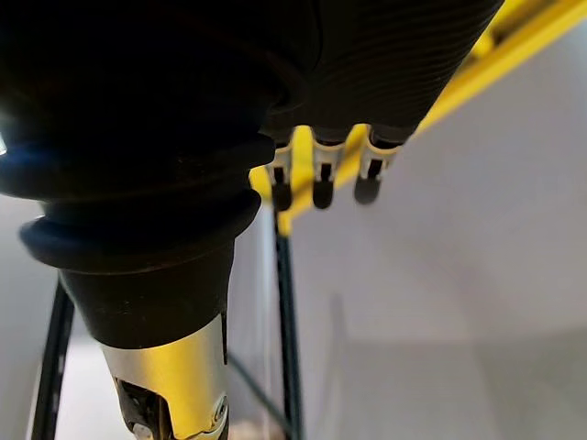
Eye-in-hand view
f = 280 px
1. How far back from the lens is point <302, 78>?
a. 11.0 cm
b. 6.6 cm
b.
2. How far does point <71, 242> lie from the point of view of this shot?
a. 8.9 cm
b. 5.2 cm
b.
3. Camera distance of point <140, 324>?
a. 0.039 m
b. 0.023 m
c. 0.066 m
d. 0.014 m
c.
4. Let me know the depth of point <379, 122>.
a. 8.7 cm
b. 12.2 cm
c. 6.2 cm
a.
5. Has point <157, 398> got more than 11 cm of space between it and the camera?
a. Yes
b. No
b.
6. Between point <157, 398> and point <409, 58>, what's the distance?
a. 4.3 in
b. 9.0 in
a.
